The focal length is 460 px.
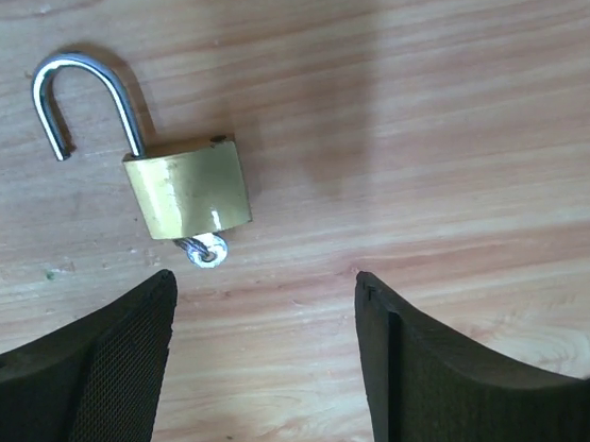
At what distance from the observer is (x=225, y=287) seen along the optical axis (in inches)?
7.59

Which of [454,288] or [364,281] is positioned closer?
[364,281]

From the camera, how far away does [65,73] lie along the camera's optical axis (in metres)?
0.139

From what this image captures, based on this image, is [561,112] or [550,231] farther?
[550,231]

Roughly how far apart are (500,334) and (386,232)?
0.301 feet

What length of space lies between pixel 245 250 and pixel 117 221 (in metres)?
0.050

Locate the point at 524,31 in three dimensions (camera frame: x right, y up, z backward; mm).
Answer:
(72, 60, -145)

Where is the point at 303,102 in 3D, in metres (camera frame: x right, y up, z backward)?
(0.003, 0.039, -0.152)

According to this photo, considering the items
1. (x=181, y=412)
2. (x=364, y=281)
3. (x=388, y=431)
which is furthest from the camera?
(x=181, y=412)

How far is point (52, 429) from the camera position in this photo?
0.207ft

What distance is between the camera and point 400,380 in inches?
3.24

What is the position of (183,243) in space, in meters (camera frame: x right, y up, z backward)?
(-0.042, -0.009, -0.172)

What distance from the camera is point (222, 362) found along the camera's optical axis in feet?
0.721

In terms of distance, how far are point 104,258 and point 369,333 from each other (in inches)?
4.54

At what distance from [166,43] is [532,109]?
0.125 metres

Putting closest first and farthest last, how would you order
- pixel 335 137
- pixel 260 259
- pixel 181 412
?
1. pixel 335 137
2. pixel 260 259
3. pixel 181 412

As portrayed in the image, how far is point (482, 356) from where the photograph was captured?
0.264 feet

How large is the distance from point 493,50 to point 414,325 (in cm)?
10.0

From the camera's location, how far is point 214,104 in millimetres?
149

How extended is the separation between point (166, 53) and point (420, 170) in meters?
0.097

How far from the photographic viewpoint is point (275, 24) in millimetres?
137

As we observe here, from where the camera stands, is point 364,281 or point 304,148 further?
point 304,148

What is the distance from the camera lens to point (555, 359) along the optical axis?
241 millimetres
